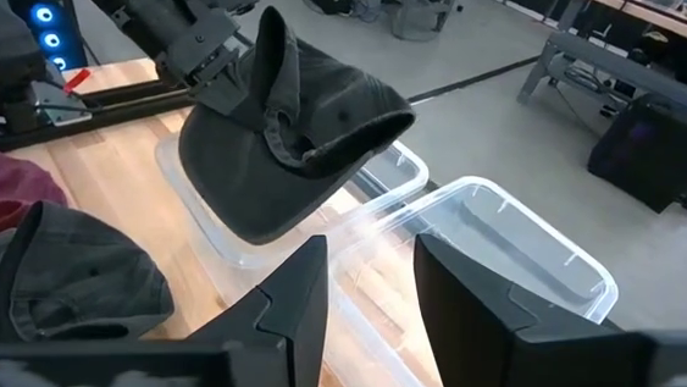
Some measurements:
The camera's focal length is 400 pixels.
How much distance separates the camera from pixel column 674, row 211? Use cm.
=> 235.1 centimetres
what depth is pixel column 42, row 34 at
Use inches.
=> 69.7 inches
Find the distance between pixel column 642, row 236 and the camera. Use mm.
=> 2130 millimetres
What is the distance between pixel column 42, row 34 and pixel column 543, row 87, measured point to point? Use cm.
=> 331.1 centimetres
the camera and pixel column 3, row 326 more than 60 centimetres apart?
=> no
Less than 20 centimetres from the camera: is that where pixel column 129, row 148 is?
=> no
